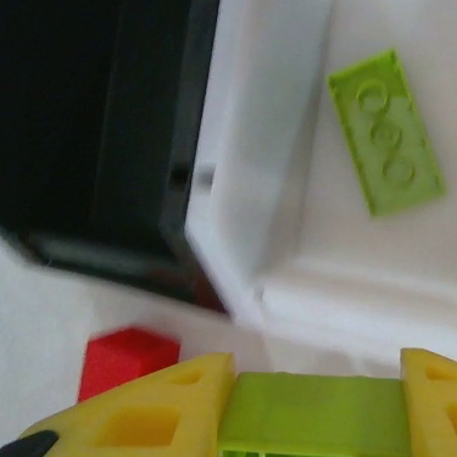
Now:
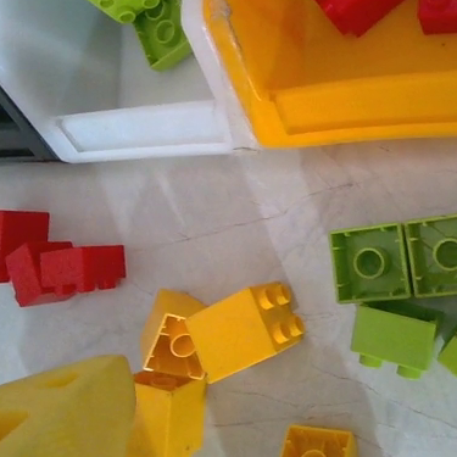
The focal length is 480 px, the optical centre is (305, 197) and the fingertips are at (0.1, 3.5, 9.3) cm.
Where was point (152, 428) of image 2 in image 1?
out of view
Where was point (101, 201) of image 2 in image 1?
[258, 351]
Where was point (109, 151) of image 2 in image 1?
[306, 329]
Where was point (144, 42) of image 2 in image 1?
[360, 172]
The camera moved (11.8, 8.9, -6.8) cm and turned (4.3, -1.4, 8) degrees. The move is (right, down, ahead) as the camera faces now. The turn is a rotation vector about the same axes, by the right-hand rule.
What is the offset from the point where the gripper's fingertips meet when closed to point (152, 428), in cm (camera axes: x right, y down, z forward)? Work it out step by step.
Same point in image 1: out of view, so can't triangulate
Depth ≈ 22.6 cm
Right of the camera = (x - centre x) * depth / focal length = (152 - 305) * 22.6 / 480 = -7.2 cm
Down from the camera = (y - centre y) * depth / focal length = (428 - 197) * 22.6 / 480 = 10.9 cm
From the fingertips = (right, down, depth) - fingertips = (-7.2, 10.9, 22.6) - (0.1, 3.5, 9.3) = (-7.3, 7.4, 13.3) cm
Between the fingers? no
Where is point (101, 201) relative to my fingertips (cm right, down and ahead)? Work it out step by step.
Same point in image 1: (258, 351)
Lens distortion: small
Without the rotation = (258, 351) rotated by (-4.3, 1.4, -8) degrees = (294, 396)
Disparity in y = 396 - 201 = 195 px
Pixels from centre = 396 - 197 = 199 px
Depth = (focal length * move down - pixels from centre * move ahead) / disparity = (480 * 8.9 - 199 * (-6.8)) / 195 = (4272 - (-1353.2)) / 195 = 5625.2 / 195 = 28.8 cm
Right of the camera = (x - centre x) * depth / focal length = (101 - 305) * 28.8 / 480 = -12.2 cm
Down from the camera = (y - centre y) * depth / focal length = (201 - 197) * 28.8 / 480 = 0.2 cm
From the fingertips = (right, down, depth) - fingertips = (-12.2, 0.2, 28.8) - (0.1, 3.5, 9.3) = (-12.3, -3.3, 19.5) cm
Between the fingers? no
